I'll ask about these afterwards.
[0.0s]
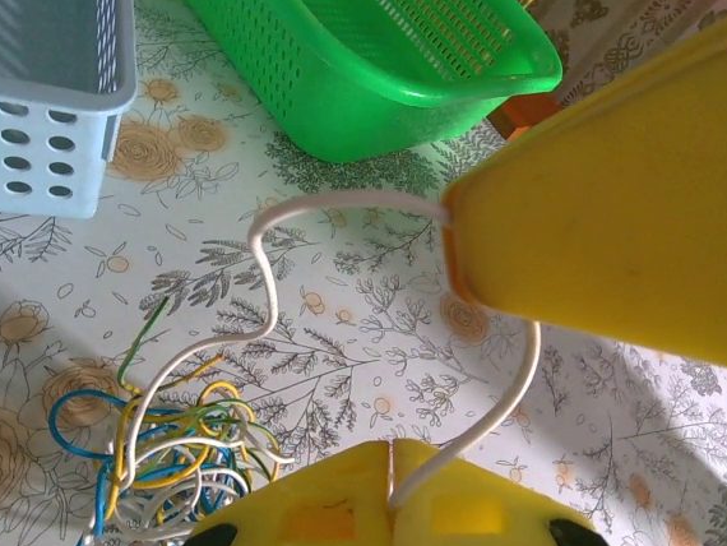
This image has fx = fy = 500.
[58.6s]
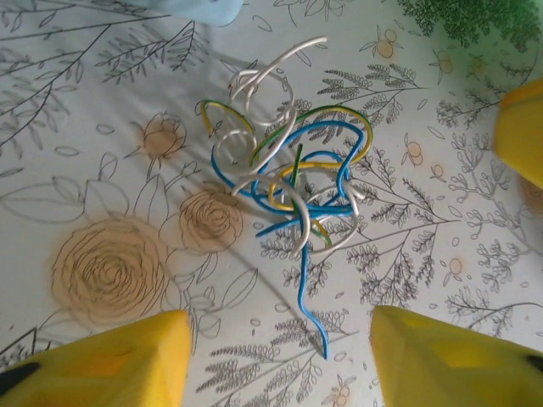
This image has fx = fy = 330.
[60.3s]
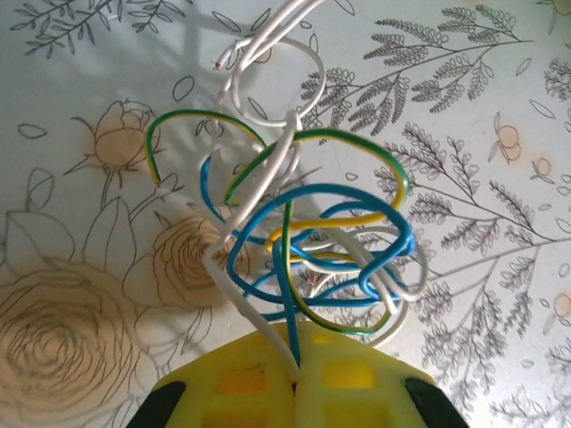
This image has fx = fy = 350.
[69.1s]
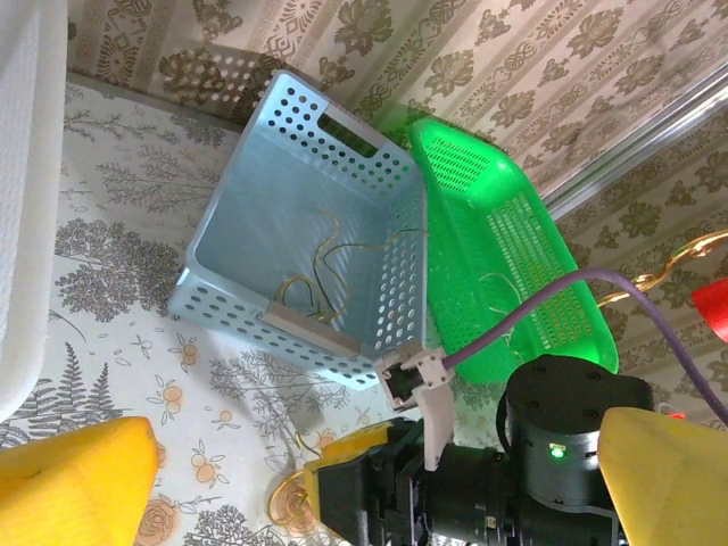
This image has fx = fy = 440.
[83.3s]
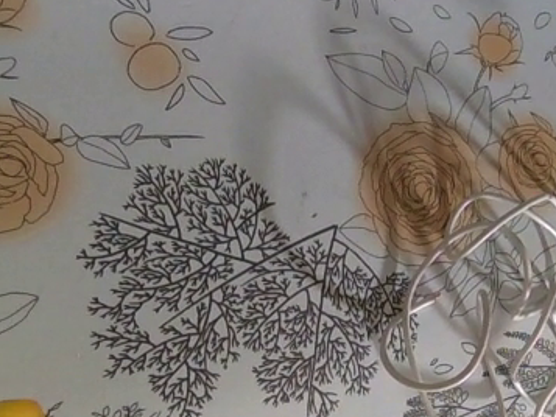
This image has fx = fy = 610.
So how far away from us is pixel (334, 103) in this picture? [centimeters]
16.2cm.
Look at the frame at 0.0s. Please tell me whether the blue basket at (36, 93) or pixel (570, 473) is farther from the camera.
Pixel (570, 473).
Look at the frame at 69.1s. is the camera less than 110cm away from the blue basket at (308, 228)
Yes.
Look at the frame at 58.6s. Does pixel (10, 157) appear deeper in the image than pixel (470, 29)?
No.
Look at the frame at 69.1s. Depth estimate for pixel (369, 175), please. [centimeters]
56.0cm.
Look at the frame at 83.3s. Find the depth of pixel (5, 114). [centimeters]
13.6cm.
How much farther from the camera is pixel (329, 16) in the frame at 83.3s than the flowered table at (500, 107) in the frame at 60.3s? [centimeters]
3.4cm.
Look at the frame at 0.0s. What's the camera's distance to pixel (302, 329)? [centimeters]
26.6cm.
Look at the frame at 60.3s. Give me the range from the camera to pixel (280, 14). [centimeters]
10.8cm.
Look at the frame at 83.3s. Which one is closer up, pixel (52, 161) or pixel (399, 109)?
Pixel (52, 161).
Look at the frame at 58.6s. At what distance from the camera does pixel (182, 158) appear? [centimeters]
13.6cm.
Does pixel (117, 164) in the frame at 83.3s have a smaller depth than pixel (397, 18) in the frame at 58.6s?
Yes.
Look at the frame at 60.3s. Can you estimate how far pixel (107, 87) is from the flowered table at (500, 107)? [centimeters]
13.5cm.
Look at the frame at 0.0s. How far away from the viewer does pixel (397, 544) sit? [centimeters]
5.9cm.
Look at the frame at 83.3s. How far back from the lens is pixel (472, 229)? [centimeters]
17.0cm.
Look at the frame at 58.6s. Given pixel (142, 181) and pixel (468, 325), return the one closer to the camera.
Pixel (142, 181).
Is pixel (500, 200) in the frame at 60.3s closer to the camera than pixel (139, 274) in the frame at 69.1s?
Yes.
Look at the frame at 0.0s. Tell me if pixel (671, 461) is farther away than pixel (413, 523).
Yes.
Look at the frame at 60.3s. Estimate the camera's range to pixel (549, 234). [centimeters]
13.5cm.
